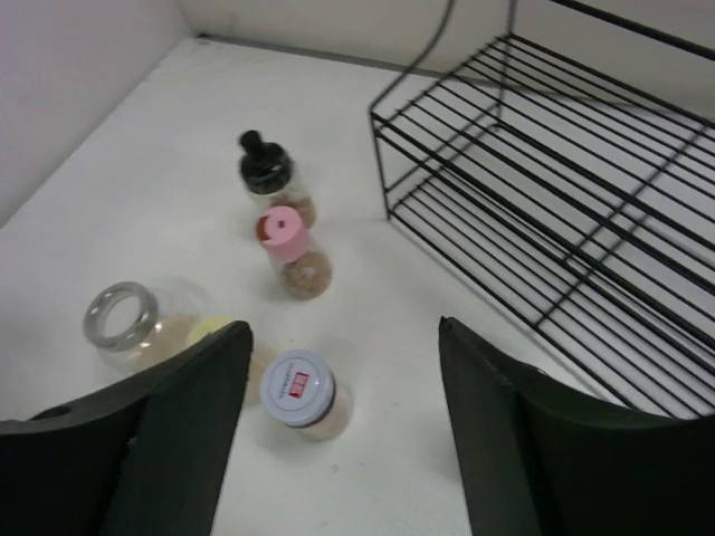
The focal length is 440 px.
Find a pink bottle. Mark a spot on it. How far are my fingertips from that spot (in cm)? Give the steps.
Where the fingertips would meet: pixel (344, 328), depth ≈ 14.9 cm
Pink bottle: pixel (304, 268), depth ≈ 46.0 cm
Ahead = object depth - fingertip depth = 46.0 - 14.9 = 31.1 cm
Right of the fingertips ≈ -5.2 cm
Down from the fingertips ≈ -2.2 cm
Distance = √(ahead² + right² + down²) = √(31.1² + (-5.2)² + (-2.2)²) = 31.6 cm
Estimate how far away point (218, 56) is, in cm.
77.8
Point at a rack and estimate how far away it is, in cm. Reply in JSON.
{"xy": [579, 159], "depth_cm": 54.0}
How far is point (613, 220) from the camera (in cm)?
49.1
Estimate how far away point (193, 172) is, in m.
0.643
